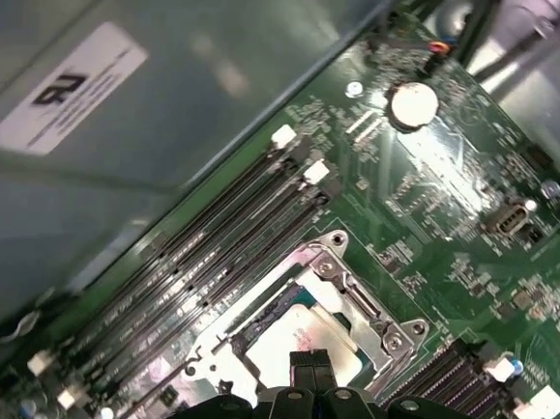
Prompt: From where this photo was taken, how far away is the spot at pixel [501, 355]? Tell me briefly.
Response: 172 mm, roughly.

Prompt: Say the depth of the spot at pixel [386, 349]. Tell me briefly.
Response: 171 mm or so.

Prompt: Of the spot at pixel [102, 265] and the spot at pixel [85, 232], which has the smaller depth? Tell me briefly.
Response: The spot at pixel [85, 232], by the look of it.

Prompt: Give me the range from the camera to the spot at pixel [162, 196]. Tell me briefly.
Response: Maybe 163 mm.

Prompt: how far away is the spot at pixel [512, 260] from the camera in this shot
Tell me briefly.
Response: 173 mm or so.

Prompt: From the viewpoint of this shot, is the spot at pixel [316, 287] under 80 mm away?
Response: no

